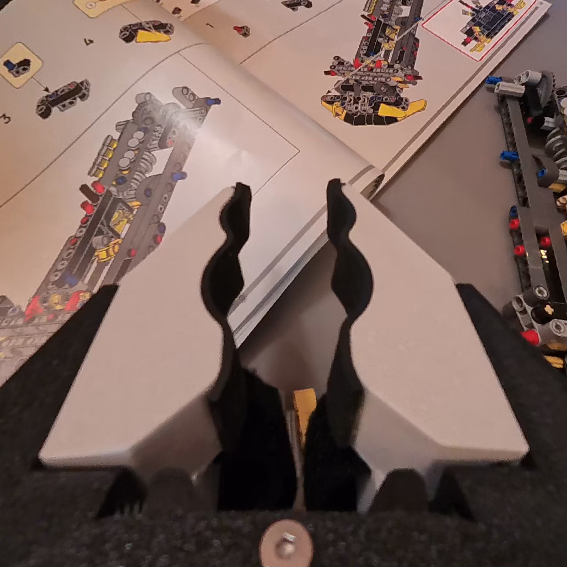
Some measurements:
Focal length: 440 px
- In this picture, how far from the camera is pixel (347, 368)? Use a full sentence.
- Seen from the camera, pixel (347, 368) lies at a depth of 78 millimetres.
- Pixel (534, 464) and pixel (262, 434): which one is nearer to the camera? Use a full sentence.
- Comparing how far pixel (534, 464) and pixel (262, 434) are from the camera, the nearer is pixel (534, 464).
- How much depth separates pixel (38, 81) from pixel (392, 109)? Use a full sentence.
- The range offset of pixel (392, 109) beyond pixel (38, 81) is 52 millimetres.
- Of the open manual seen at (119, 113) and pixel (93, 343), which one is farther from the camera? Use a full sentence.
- Between pixel (93, 343) and the open manual seen at (119, 113), the one lying at greater depth is the open manual seen at (119, 113).
